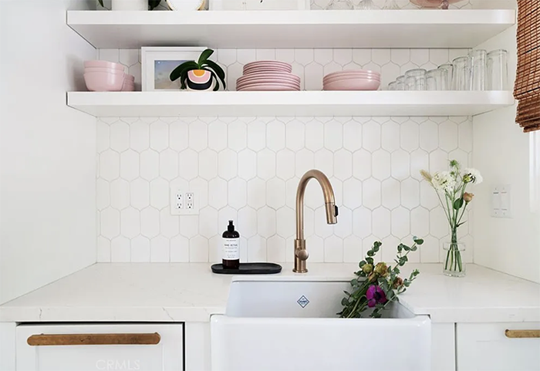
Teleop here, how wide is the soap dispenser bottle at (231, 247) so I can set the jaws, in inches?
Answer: ~2.5 in
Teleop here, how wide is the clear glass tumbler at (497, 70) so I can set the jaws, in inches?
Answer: ~3.1 in
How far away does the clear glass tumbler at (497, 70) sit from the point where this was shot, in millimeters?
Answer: ~2288 mm
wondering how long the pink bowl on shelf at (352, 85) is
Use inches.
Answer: ~8.6 in
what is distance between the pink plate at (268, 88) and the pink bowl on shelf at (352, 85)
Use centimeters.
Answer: ~32.6 cm
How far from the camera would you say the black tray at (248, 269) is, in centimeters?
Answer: ~230.8 cm
